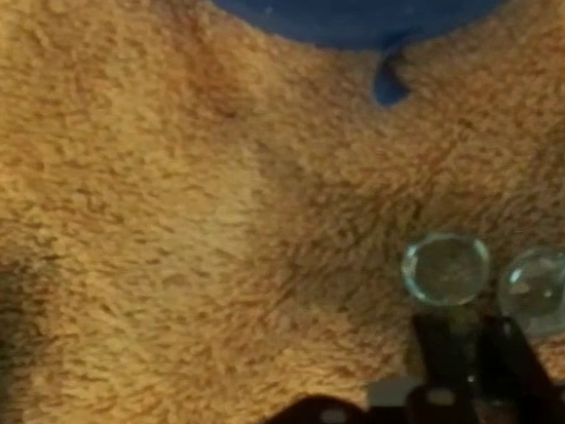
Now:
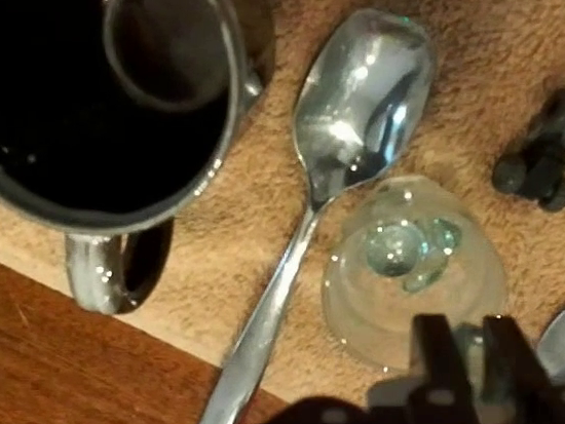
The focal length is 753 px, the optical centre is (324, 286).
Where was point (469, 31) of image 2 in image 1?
[75, 357]
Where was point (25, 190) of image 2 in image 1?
out of view
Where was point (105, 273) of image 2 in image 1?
out of view
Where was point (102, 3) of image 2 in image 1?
out of view
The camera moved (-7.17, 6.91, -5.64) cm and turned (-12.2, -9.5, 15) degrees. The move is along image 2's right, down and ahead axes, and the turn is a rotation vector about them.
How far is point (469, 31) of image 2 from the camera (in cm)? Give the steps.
In image 1: (75, 357)
Lens distortion: small
Without the rotation = (75, 357) rotated by (12.2, 9.5, -15) degrees = (212, 242)
Parallax in x = 212 - 469 = -257 px
Pixels from centre = 212 - 324 = -112 px
Depth = (focal length * move right - pixels from centre * move ahead) / parallax = (753 * (-7.17) - (-112) * (-5.64)) / (-257) = (-5399.01 - 631.68) / (-257) = -6030.69 / (-257) = 23.5 cm
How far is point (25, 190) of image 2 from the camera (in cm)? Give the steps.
In image 1: out of view, so can't triangulate
Depth ~ 18.5 cm
